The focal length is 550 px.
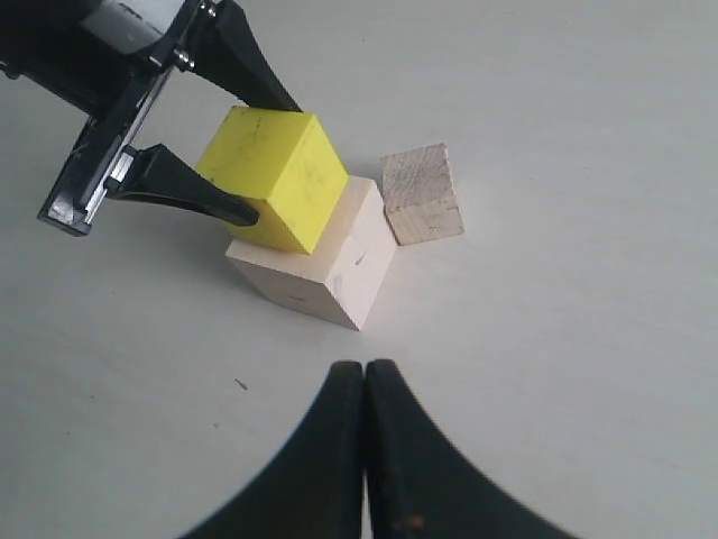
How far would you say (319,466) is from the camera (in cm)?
7.7

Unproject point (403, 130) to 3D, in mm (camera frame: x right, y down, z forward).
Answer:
(41, -103, 492)

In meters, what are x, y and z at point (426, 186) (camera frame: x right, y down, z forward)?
(0.050, -0.042, 0.390)

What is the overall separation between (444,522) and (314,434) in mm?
29

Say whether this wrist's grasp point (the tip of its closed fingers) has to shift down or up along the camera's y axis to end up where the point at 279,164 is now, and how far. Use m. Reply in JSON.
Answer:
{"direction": "up", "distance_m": 0.078}

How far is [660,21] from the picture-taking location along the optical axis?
0.466 m

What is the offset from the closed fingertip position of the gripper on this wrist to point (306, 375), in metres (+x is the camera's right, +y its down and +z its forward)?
(-0.038, 0.059, 0.279)

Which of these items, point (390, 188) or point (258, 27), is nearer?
point (390, 188)

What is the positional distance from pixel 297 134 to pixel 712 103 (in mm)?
317

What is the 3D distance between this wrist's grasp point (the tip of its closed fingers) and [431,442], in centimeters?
3.8

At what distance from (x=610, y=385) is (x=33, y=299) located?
49.5cm

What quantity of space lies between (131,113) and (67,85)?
1.81 inches

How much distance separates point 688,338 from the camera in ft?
1.100

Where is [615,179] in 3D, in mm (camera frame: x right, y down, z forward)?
(188, -49, 404)

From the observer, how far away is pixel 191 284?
1.558 feet

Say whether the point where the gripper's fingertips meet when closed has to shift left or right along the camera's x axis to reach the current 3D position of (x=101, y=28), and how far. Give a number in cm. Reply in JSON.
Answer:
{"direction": "left", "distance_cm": 11.0}

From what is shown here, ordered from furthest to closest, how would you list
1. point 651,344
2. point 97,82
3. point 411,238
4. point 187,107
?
point 187,107
point 411,238
point 651,344
point 97,82

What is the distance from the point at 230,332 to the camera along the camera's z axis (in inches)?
17.25

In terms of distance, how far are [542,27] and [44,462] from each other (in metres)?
0.552

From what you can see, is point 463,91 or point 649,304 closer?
point 649,304

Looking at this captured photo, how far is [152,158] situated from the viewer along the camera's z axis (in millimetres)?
247

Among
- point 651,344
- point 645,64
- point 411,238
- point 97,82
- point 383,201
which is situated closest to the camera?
point 97,82

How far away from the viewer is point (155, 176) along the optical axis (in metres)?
0.249

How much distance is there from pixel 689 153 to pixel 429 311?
21.7 centimetres

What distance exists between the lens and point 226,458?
0.387 meters

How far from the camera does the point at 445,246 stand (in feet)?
1.373
